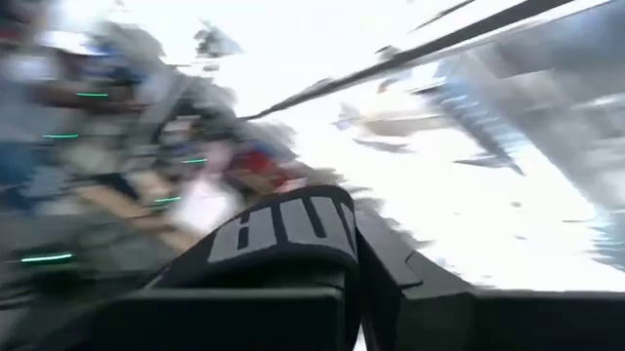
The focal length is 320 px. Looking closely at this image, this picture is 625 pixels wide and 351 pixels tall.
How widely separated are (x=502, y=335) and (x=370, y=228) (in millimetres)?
56

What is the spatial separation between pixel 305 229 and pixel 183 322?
0.140ft

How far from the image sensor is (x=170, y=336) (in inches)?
1.34

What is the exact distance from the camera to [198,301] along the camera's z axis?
0.034 metres

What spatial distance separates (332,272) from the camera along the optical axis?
66mm

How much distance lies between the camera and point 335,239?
0.073 m

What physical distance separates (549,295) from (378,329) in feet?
0.138

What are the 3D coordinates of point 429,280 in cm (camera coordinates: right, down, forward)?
(2.3, 2.0, 6.2)

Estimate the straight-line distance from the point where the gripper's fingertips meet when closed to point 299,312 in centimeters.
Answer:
7.6

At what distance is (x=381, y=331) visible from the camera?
6.8 centimetres

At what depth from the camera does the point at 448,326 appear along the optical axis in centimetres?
4.2

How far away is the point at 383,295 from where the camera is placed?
0.066 m

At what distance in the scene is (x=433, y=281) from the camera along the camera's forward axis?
62 millimetres

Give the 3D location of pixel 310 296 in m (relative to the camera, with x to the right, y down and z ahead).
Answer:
(0.000, 0.012, 0.033)

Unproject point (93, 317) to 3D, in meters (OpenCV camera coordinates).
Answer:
(-0.023, 0.015, 0.033)

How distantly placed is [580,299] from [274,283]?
47 mm

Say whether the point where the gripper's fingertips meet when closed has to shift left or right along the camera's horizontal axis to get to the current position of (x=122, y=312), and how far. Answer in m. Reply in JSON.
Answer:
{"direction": "left", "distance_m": 0.031}

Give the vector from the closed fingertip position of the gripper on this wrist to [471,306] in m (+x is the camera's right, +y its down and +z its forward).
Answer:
(0.008, -0.003, -0.071)

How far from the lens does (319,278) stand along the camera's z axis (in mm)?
63

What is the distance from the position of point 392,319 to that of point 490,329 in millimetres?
29

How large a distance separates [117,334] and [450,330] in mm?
40
